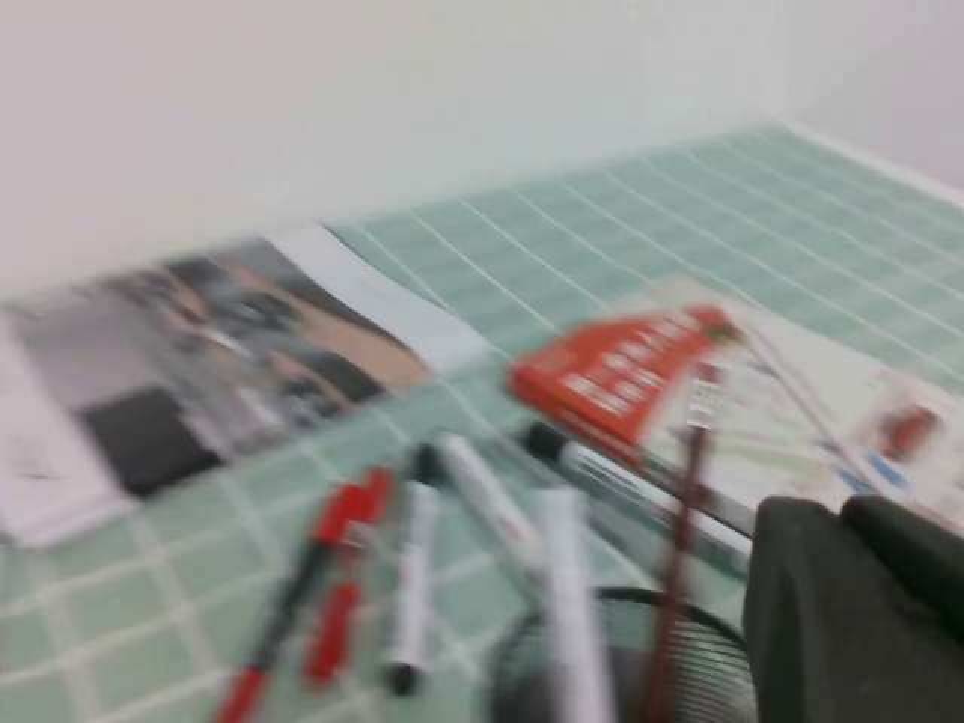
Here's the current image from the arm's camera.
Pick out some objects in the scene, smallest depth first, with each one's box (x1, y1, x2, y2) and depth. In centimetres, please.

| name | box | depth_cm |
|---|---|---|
| black mesh pen cup | [484, 587, 756, 723] | 30.4 |
| white marker | [386, 446, 441, 696] | 37.7 |
| red marker | [304, 468, 390, 687] | 38.3 |
| red marker | [212, 484, 371, 723] | 44.8 |
| white marker | [435, 432, 544, 596] | 46.8 |
| white marker | [523, 422, 752, 575] | 48.0 |
| magazine | [0, 226, 490, 547] | 52.4 |

